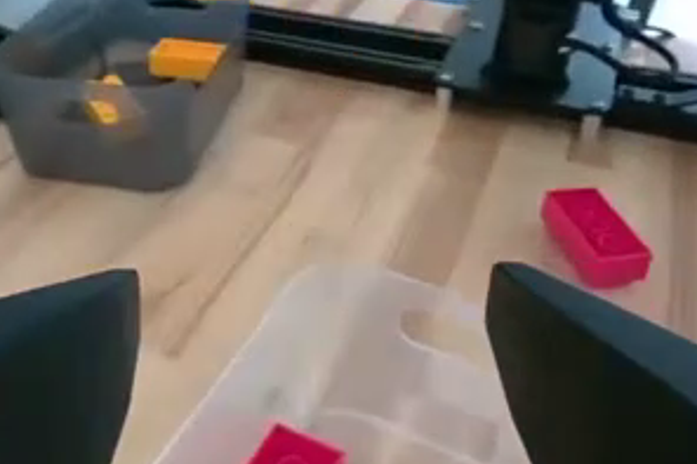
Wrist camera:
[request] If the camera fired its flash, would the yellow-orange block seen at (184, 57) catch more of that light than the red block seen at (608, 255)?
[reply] no
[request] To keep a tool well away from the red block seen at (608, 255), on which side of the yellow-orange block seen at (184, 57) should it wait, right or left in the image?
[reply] left
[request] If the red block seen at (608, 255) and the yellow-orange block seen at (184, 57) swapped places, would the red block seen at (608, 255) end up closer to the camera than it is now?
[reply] no
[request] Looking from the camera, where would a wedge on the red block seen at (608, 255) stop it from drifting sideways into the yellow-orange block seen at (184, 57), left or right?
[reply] left
